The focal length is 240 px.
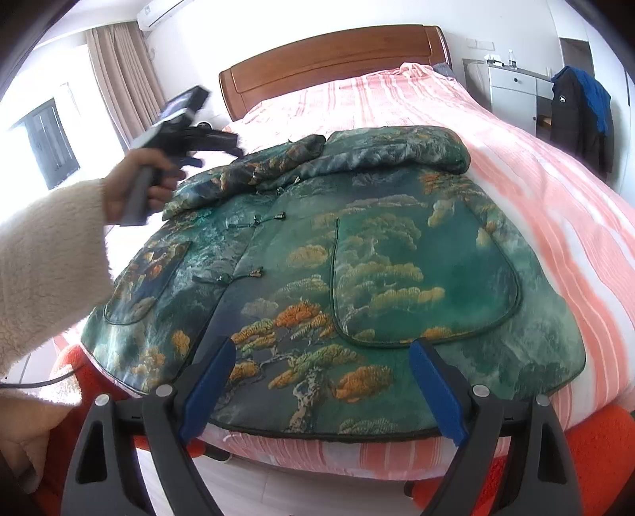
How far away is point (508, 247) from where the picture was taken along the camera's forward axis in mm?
149

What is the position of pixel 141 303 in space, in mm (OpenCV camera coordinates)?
(-213, 37, 235)

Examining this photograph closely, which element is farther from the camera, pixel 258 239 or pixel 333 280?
pixel 258 239

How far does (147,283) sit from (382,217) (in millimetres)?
292

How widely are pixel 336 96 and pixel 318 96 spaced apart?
0.128 metres

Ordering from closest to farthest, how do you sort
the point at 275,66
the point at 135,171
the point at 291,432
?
the point at 291,432 → the point at 135,171 → the point at 275,66

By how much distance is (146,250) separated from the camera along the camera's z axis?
32.8cm

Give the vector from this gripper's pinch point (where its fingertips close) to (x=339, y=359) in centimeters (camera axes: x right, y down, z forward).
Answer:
(1.0, 1.4, 1.0)

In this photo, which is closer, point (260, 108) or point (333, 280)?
point (333, 280)

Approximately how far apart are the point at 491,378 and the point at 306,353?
4.42 inches

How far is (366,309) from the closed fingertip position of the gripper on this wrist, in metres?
0.041

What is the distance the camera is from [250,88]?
1504 mm

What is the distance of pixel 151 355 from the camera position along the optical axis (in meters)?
0.179

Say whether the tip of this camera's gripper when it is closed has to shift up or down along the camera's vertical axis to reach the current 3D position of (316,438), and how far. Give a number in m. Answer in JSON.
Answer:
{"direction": "down", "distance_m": 0.052}

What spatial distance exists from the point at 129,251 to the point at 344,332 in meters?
0.551

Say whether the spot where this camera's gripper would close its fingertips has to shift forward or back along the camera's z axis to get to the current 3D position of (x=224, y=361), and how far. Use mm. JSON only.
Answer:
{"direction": "back", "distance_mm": 33}

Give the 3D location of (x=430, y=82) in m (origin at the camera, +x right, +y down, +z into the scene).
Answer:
(0.708, -1.229, 1.108)

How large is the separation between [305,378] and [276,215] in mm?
200

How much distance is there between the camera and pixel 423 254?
0.178m

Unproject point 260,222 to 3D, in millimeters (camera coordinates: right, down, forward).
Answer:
(-72, -61, 284)

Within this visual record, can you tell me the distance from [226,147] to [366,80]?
1.516 meters

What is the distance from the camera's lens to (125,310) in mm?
239

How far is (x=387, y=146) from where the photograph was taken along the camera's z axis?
0.954 ft

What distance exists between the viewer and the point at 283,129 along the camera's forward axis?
92.7 centimetres

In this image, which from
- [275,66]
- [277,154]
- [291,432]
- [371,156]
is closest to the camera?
[291,432]

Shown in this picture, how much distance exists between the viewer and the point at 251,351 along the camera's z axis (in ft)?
0.509

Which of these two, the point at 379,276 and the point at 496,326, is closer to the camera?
the point at 496,326
